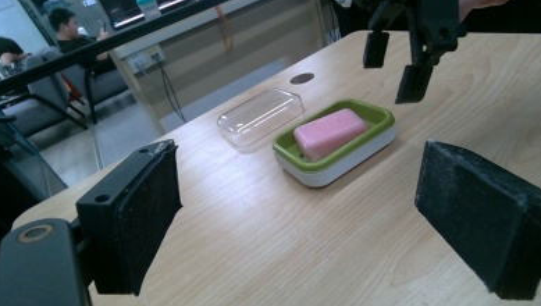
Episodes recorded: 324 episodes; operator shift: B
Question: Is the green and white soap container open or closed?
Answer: Open

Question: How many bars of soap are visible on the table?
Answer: One

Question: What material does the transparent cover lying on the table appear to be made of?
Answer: Clear plastic

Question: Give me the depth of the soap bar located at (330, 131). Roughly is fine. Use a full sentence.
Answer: From the lens, the soap bar located at (330, 131) is about 35 centimeters away.

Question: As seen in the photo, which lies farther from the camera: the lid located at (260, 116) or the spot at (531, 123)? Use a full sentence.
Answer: Given the lid located at (260, 116) and the spot at (531, 123), the farther one from the lens is the lid located at (260, 116).

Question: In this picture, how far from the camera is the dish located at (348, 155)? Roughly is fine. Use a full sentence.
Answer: The distance from the camera to the dish located at (348, 155) is 32 centimeters.

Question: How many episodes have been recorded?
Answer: A total of 324 episodes have been recorded.

